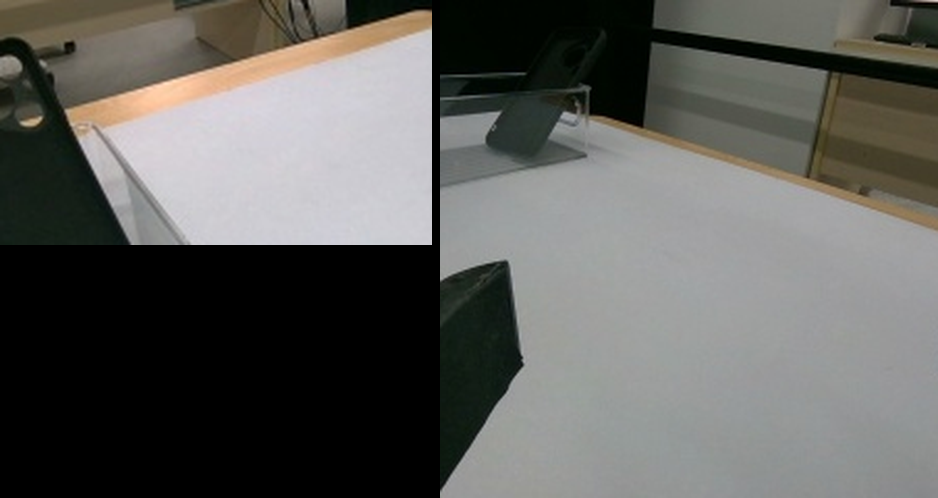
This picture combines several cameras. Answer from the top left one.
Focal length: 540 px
Tell me the distance from the camera to the point at (x=193, y=243). Around 356 mm
How far does the point at (x=198, y=226) lie from the point of view of this shot? Around 369 mm
Is the phone case located at (x=35, y=184) nearer the camera than the point at (x=364, y=95) is? Return a boolean. True
Identify whichever of the point at (x=203, y=236) and the point at (x=4, y=26) lies farther from the camera. The point at (x=4, y=26)
Estimate how far from the lens the point at (x=40, y=31) is. Around 1455 mm
Need depth of the point at (x=250, y=189) from the camera. Around 402 mm
